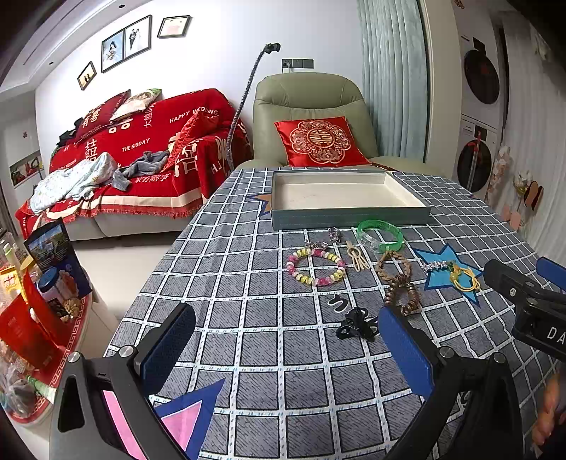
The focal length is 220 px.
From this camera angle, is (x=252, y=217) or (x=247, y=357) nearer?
(x=247, y=357)

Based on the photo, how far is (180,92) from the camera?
1.415 metres

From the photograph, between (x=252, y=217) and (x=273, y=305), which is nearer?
(x=273, y=305)

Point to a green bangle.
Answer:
(380, 235)

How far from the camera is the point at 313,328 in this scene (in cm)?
20.0

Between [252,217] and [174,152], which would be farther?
[174,152]

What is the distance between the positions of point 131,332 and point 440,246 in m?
0.452

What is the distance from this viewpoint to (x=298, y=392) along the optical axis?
14.5 cm

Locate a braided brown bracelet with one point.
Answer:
(393, 264)

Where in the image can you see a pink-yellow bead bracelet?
[316, 266]

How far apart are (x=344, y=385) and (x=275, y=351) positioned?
6.9 centimetres

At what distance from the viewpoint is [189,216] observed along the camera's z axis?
1067mm

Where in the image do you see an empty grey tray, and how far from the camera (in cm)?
[350, 219], 34.0 cm

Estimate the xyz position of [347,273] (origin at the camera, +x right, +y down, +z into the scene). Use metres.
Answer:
(0.077, 0.039, 0.262)

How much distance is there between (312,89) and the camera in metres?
1.111

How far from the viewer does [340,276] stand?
0.828 feet

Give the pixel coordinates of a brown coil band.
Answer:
(403, 299)

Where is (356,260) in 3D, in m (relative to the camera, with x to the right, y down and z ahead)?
(0.092, 0.025, 0.275)

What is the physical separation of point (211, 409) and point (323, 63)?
2.058 metres

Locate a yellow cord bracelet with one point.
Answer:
(463,278)

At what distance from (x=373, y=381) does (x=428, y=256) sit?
214mm

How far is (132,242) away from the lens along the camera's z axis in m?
1.316

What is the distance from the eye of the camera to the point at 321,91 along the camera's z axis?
112.0 centimetres
